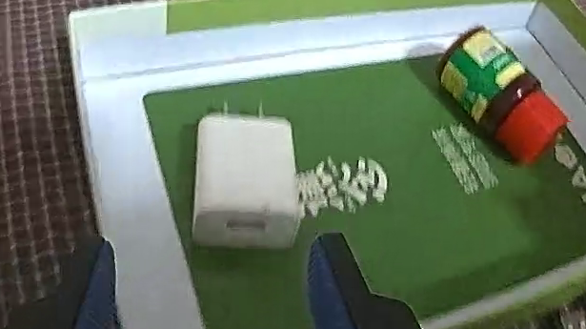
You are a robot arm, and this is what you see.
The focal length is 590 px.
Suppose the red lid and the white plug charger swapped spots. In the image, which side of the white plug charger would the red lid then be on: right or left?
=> left
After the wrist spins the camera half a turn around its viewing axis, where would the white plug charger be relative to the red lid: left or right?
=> right
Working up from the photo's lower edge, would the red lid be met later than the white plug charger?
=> yes
